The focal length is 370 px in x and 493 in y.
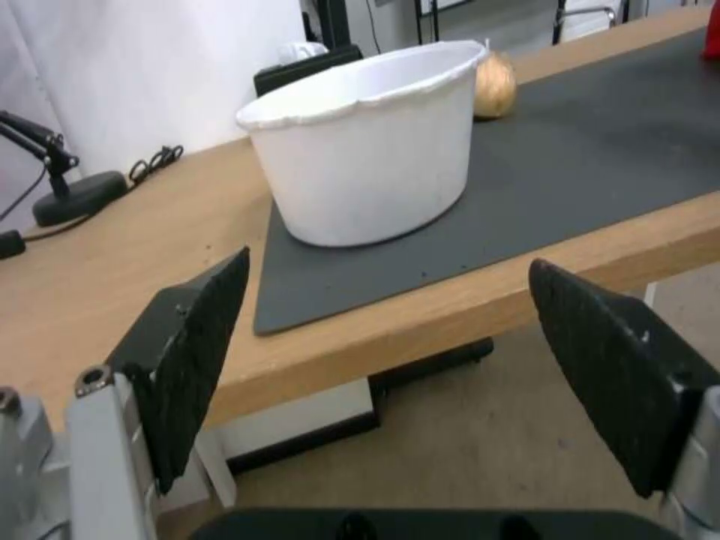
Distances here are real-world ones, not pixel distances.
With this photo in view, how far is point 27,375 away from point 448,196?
0.352 metres

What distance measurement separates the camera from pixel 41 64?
711mm

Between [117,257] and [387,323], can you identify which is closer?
[387,323]

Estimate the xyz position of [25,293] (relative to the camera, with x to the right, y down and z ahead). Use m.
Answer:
(-0.374, 0.019, 0.401)

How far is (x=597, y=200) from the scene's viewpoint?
0.923 ft

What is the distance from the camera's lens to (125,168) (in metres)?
0.794

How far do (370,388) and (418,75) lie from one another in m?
0.909

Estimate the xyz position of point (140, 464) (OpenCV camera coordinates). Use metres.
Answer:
(-0.043, 0.029, 0.071)

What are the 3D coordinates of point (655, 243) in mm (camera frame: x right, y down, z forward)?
(192, -14, 232)

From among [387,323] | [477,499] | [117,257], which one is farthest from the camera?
[477,499]

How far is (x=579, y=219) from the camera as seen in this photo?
26.7 cm

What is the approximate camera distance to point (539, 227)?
0.270 meters

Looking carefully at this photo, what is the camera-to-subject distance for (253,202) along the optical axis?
18.26 inches

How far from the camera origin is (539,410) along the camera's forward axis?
1097mm

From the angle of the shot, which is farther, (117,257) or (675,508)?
(117,257)

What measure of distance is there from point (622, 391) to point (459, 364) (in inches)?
50.25

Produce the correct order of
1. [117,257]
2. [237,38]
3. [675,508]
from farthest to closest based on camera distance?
[237,38]
[117,257]
[675,508]

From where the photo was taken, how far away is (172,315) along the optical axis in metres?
0.087

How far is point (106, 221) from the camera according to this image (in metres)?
0.544

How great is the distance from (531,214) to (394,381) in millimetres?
1052

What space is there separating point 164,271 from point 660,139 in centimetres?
48.9

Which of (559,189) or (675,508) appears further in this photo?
(559,189)

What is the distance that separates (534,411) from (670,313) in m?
0.623
